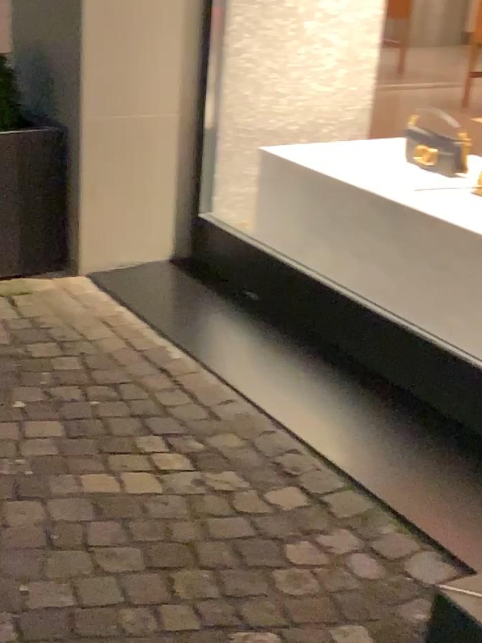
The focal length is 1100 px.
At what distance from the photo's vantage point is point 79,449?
2.71m

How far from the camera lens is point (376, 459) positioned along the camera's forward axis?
2.74 metres

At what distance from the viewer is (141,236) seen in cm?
404

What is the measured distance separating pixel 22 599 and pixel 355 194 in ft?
6.09

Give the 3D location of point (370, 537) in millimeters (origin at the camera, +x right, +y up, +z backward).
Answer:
(288, -480, -2432)

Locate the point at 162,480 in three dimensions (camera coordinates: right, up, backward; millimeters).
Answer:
(-186, -378, -2599)

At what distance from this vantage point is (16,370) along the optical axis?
3139mm

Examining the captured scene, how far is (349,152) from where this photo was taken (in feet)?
12.9

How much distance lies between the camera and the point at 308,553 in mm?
2359

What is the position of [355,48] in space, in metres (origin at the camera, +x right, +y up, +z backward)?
(0.43, 1.02, -4.25)

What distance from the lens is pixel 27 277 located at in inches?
155

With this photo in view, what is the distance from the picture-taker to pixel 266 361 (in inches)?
130

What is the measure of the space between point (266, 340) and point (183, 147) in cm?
93

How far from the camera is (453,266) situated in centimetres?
317
